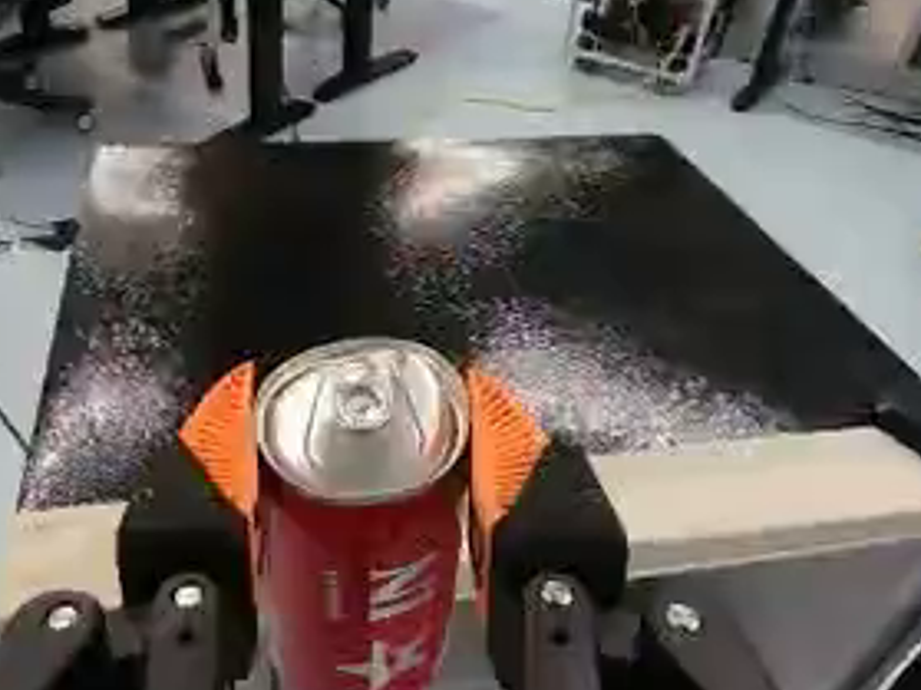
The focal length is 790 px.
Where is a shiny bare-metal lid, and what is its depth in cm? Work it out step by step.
Location: (361, 417)
Edge pixels: (259, 420), (467, 420)
Size in the image = 467 - 259 = 208 px
Physical size ~ 4.7 cm
Depth = focal length * physical size / size in the image = 790 * 4.7 / 208 = 17.9 cm
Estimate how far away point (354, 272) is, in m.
0.49
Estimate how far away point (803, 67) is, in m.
3.29
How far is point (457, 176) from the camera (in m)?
0.61
